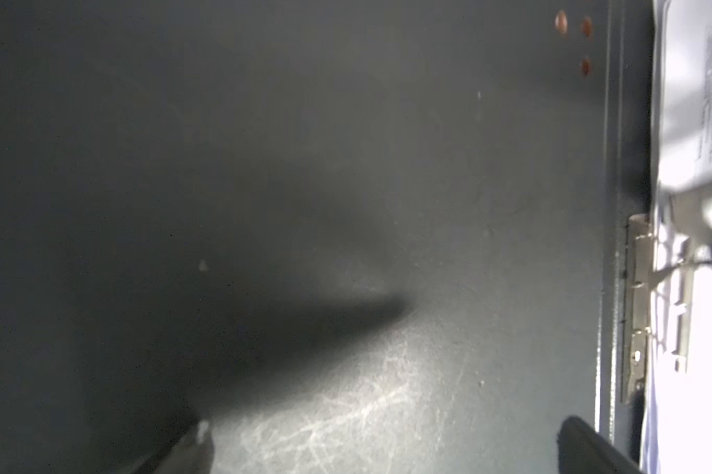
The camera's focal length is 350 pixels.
> If a printed copy of the photo were rotated by 180 degrees twice, where would the metal clip at (x=639, y=303) be, right or left?
A) left
B) right
B
> If you stood in front of the camera looking at it, would the metal clip at (x=639, y=303) be on your right?
A) no
B) yes
A
